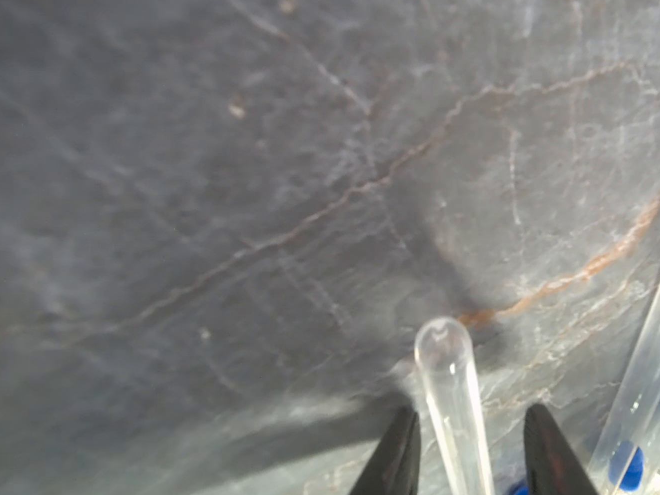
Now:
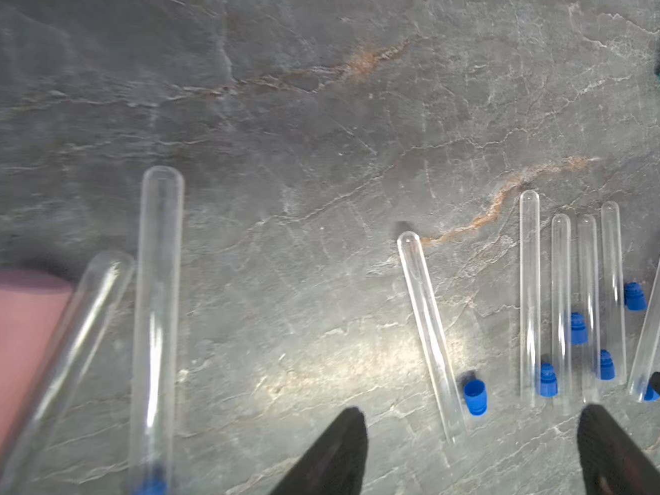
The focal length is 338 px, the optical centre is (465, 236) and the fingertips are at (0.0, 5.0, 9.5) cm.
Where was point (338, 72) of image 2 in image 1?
out of view
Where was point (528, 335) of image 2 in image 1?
[618, 418]
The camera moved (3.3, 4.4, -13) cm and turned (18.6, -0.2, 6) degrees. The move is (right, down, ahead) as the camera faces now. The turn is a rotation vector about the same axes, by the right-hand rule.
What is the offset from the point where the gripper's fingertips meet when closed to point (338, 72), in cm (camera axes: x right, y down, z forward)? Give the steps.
Match in image 1: out of view, so can't triangulate
Depth ~ 17.7 cm
Right of the camera ~ -6.7 cm
Down from the camera ~ -8.1 cm
From the fingertips = (right, down, depth) - fingertips = (-6.7, -8.1, 17.7) - (0.0, 5.0, 9.5) = (-6.7, -13.1, 8.2) cm
Is that point where the fingertips would close? no
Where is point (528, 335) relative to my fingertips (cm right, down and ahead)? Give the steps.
Match in image 1: (618, 418)
Lens distortion: small
Without the rotation = (618, 418) rotated by (-18.6, 0.2, -6) degrees = (692, 573)
Disparity in y = 573 - 335 = 238 px
Pixels from centre = 573 - 236 = 337 px
Depth = (focal length * move down - pixels from centre * move ahead) / disparity = (338 * 4.4 - 337 * (-13)) / 238 = (1487.2 - (-4381)) / 238 = 5868.2 / 238 = 24.7 cm
Right of the camera ~ 4.6 cm
Down from the camera ~ 6.8 cm
From the fingertips = (right, down, depth) - fingertips = (4.6, 6.8, 24.7) - (0.0, 5.0, 9.5) = (4.6, 1.8, 15.2) cm
Is that point where the fingertips would close? no
